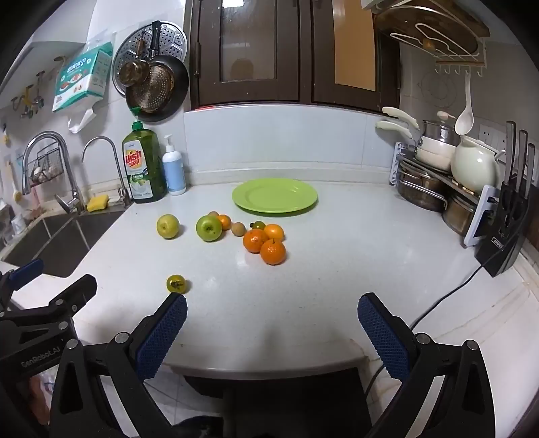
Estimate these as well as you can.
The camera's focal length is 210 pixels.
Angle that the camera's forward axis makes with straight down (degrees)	60 deg
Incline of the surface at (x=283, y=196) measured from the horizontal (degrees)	2 deg
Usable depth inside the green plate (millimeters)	16 mm
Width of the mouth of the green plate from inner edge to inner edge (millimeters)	195 mm
